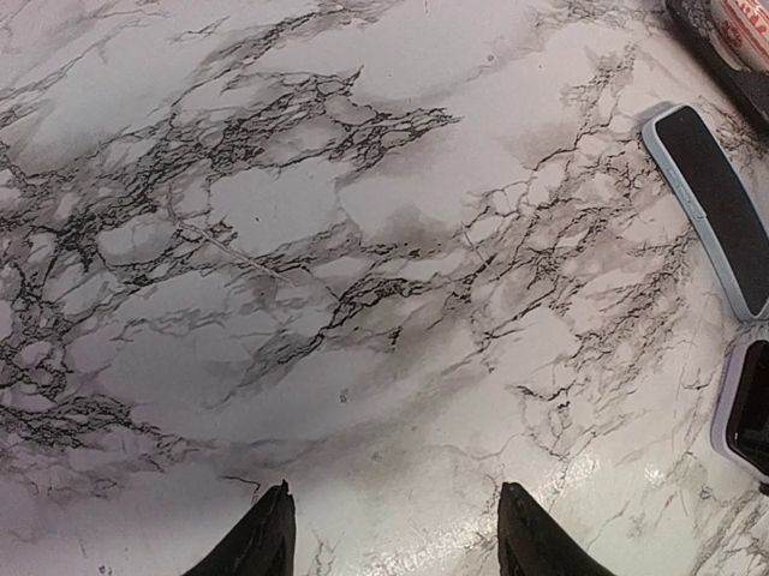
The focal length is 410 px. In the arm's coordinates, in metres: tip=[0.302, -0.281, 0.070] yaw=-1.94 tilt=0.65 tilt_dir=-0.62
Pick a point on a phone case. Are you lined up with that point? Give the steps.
Phone case: at (655, 147)
Spot straight below the gripper: (368, 459)
Gap right in the picture ≈ 0.176 m
Gap up in the picture ≈ 0.161 m
Picture right, in the arm's axes = (cos(yaw), sin(yaw)) = (cos(-1.94), sin(-1.94)) = (-0.361, -0.933)
Picture up, in the arm's axes = (-sin(yaw), cos(yaw)) = (0.933, -0.361)
Move = gap right × picture right + gap up × picture up = 0.176 × (-0.361, -0.933) + 0.161 × (0.933, -0.361) = (0.087, -0.222) m
Goal = tip + move = (0.302, -0.281) + (0.087, -0.222) = (0.389, -0.503) m
Length of the move = √(0.087² + (-0.222)²) = 0.238 m
Lined up (within 0.02 m)? 0.238 ≥ 0.02, so no
